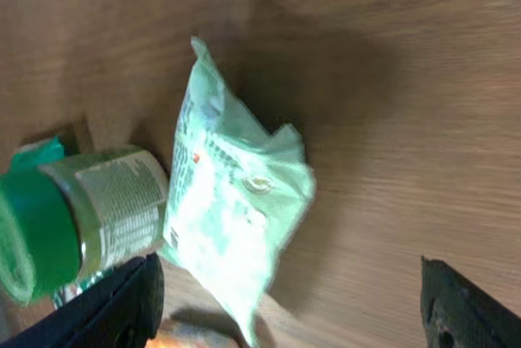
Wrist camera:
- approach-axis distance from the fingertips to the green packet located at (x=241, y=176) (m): 0.059
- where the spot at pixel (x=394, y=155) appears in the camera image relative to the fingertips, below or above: above
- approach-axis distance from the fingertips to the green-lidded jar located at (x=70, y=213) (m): 0.084
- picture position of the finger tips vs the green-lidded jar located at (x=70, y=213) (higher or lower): lower
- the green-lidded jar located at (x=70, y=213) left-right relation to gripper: left
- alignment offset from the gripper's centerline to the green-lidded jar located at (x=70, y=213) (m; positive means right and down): -0.103, 0.041
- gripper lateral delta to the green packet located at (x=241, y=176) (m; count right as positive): -0.016
